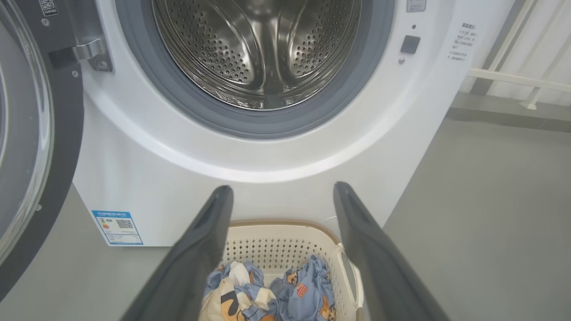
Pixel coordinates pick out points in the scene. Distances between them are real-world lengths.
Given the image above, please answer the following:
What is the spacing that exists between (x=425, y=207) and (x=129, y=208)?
716 mm

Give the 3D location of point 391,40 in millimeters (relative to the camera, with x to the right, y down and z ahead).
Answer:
(134, -152, 312)

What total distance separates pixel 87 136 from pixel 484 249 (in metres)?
0.851

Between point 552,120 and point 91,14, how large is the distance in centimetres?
173.0

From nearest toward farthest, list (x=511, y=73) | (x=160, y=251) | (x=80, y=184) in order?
1. (x=80, y=184)
2. (x=160, y=251)
3. (x=511, y=73)

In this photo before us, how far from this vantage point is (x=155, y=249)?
53.9cm

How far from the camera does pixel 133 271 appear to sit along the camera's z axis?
49.6cm

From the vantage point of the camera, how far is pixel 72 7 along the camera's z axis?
235mm

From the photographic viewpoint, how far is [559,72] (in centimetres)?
109.7

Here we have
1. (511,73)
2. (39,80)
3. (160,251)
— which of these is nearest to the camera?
(39,80)

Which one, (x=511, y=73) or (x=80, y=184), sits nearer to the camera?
(x=80, y=184)

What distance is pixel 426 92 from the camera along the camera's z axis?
0.347 m

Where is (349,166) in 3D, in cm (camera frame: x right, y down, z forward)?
(10.5, 1.0, 42.5)

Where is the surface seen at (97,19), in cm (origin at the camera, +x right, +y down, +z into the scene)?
(-19.9, -14.8, 25.7)

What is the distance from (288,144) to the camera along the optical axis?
1.333ft

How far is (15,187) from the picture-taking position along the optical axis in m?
0.225

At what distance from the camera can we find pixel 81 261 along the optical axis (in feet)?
1.635

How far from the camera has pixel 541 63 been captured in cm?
109.4

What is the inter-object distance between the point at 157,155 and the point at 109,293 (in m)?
0.288

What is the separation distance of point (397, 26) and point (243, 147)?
269 millimetres

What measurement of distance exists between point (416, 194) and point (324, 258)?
0.423 m

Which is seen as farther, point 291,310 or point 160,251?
point 160,251
